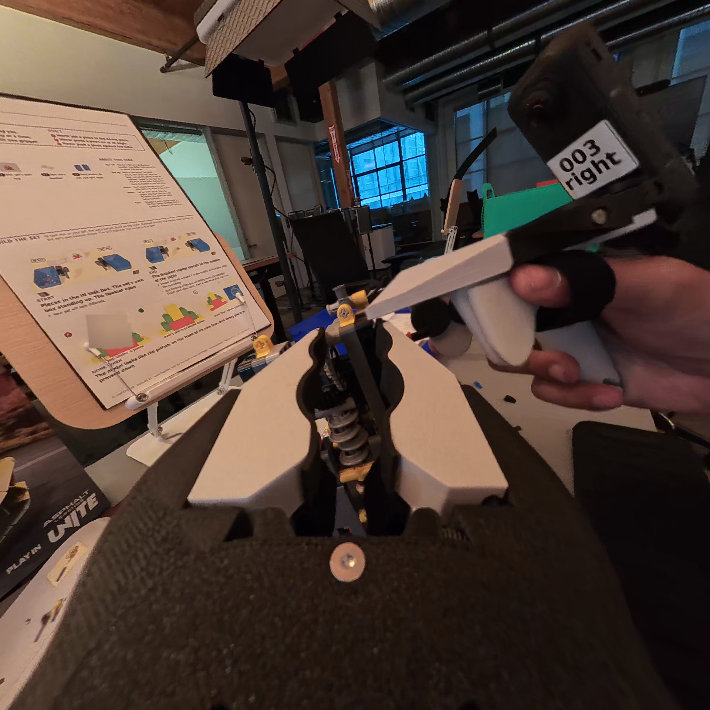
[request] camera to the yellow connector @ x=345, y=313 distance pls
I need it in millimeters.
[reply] ~149 millimeters
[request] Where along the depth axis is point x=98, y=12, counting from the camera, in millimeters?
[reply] ~2856 millimeters
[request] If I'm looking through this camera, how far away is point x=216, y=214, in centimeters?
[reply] ~422.6 centimeters
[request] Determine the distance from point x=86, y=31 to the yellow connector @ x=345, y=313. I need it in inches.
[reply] ~192.5 inches
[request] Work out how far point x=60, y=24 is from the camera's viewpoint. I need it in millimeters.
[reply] ~2730 millimeters
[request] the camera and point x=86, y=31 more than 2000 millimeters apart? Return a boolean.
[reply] True
